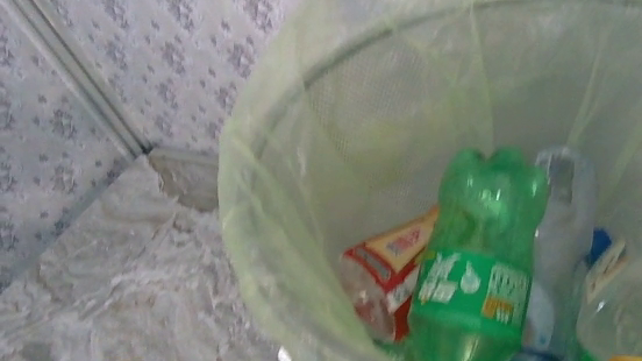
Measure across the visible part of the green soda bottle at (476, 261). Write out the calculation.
True size: about 5.8 cm
Edges: (424, 252), (532, 272)
Apparent size = sqrt((532 - 424)^2 + (272 - 252)^2) = 110 px
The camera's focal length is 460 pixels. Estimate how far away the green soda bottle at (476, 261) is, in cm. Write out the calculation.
Distance from the camera = focal length * true size / apparent size = 460 * 5.8 / 110 = 24.3 cm
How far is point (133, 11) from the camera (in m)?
0.566
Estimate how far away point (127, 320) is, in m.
0.534
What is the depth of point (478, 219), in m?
0.250
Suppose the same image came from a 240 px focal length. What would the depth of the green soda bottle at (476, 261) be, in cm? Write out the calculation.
Distance from the camera = focal length * true size / apparent size = 240 * 5.8 / 110 = 12.7 cm
